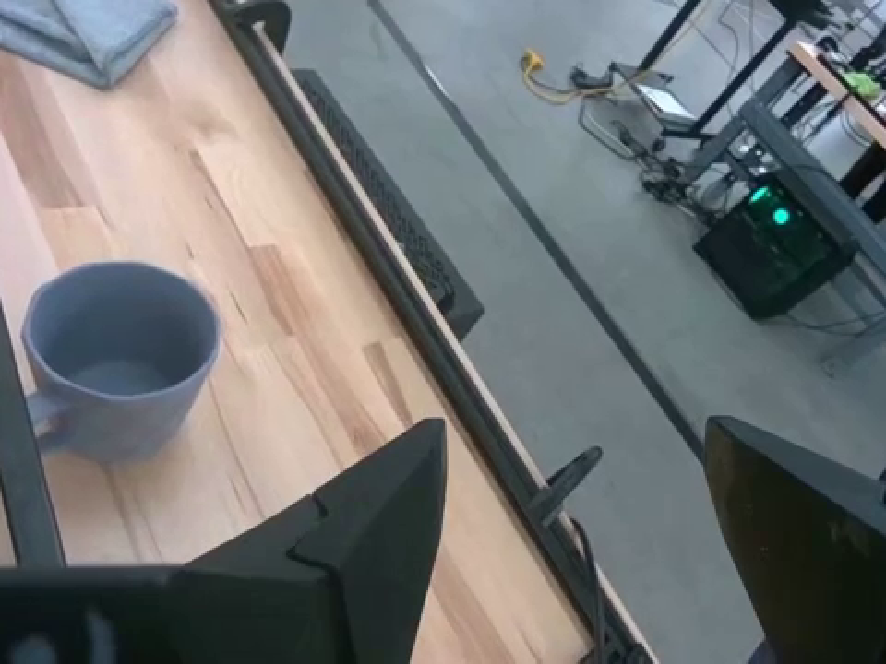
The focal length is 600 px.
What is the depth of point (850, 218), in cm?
238.6
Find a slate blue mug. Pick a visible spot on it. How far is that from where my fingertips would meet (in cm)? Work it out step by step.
Where the fingertips would meet: pixel (576, 437), depth ≈ 10.9 cm
Slate blue mug: pixel (120, 334), depth ≈ 35.7 cm
Forward = object depth - fingertip depth = 35.7 - 10.9 = 24.8 cm
Right of the fingertips ≈ -24.9 cm
Down from the fingertips ≈ -1.9 cm
Straight-line distance = √(forward² + right² + down²) = √(24.8² + (-24.9)² + (-1.9)²) = 35.2 cm
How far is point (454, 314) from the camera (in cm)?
95.5
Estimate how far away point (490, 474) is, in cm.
49.0
